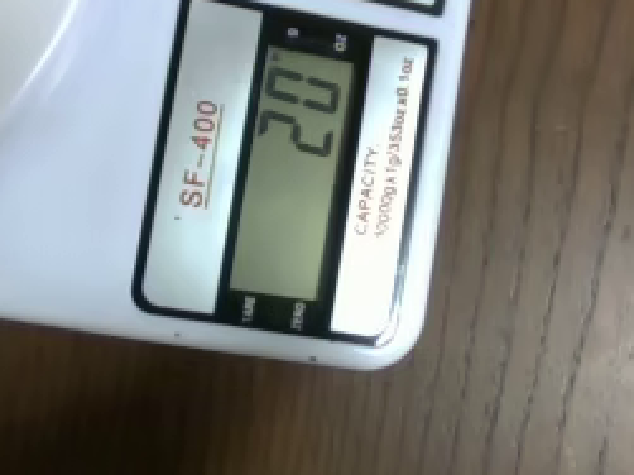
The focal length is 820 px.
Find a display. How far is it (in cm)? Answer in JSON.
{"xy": [296, 147], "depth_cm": 17.5}
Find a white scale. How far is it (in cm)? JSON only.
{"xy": [117, 150], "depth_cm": 16.7}
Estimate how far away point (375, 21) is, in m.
0.179
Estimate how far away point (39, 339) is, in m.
0.186
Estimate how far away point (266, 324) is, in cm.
17.1
